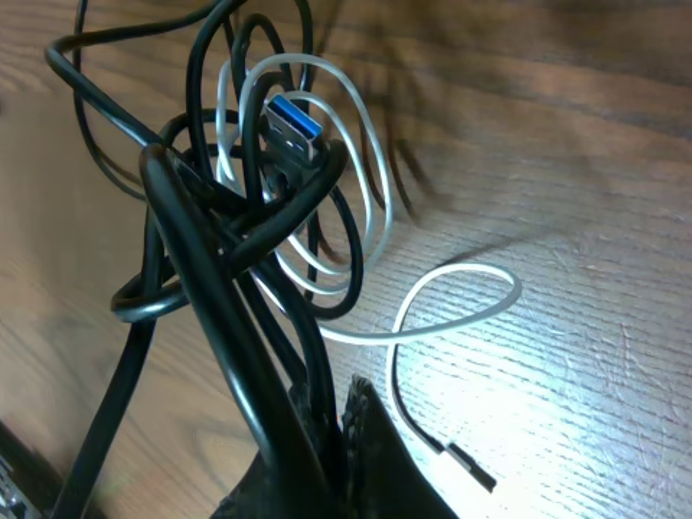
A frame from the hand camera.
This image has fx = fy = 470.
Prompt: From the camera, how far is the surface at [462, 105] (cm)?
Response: 19.1 cm

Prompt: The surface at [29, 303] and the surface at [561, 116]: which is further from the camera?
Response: the surface at [29, 303]

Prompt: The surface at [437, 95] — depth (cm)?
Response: 19.5 cm

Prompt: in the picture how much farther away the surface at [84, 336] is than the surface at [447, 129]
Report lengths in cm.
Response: 19.4 cm

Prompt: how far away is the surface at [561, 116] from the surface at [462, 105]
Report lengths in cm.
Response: 3.8 cm

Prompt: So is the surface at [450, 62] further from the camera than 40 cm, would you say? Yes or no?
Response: no

